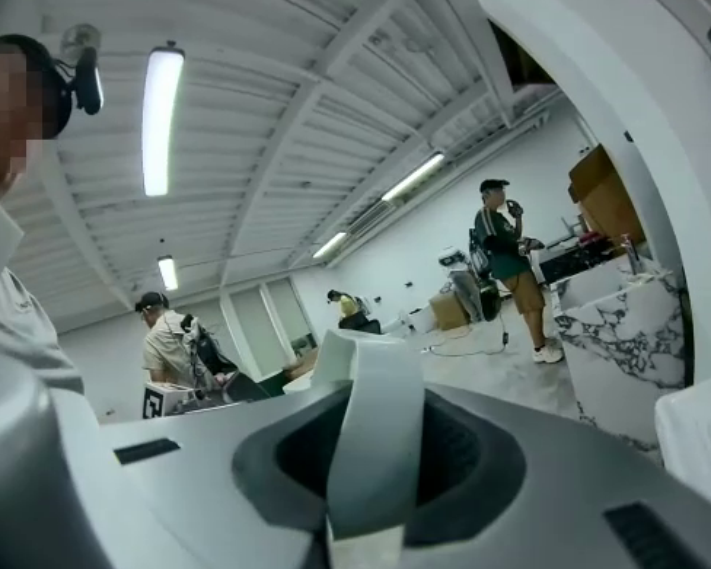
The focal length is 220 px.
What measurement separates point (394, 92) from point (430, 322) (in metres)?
3.756

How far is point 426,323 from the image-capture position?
417.7 centimetres

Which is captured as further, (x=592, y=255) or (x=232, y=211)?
(x=232, y=211)

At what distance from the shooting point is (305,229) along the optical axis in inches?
171.19

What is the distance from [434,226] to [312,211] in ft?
7.949

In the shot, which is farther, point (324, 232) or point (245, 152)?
point (324, 232)

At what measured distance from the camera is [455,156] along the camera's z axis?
136.70 inches

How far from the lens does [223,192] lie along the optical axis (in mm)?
2327

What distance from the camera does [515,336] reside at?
2.134m

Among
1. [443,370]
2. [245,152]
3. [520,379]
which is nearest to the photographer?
[520,379]

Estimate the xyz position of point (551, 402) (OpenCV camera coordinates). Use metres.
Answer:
(1.249, 0.809, 1.019)

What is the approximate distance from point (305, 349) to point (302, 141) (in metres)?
4.293

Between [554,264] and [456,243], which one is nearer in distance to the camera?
[554,264]

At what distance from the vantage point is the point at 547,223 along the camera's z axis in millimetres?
2786

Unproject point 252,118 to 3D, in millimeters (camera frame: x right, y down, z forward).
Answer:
(-933, -1408, 1564)

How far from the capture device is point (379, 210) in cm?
424.7

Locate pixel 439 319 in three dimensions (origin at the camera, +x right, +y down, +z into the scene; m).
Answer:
(1.499, 0.649, 3.771)

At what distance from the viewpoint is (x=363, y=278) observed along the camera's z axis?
18.673 ft

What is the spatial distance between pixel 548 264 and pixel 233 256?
4174 millimetres

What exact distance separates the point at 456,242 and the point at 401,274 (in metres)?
1.523

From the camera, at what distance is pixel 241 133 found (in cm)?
166.2

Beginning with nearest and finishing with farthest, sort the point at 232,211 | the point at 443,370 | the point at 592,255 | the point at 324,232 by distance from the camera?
1. the point at 592,255
2. the point at 443,370
3. the point at 232,211
4. the point at 324,232

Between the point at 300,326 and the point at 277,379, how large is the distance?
1.275 metres
